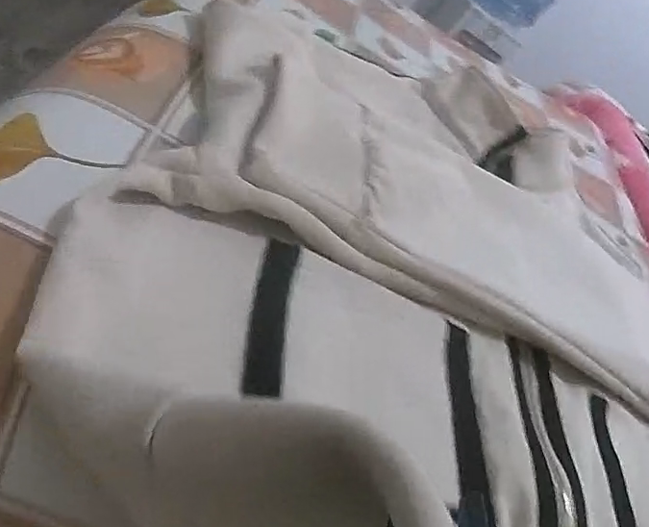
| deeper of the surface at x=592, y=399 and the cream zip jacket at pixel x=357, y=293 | surface at x=592, y=399 |
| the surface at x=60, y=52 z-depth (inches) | 42 |
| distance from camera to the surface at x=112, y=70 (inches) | 12 |
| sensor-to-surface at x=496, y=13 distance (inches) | 75 |
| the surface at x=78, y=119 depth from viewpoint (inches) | 10 |
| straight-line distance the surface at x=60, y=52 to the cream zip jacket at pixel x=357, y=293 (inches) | 42 |
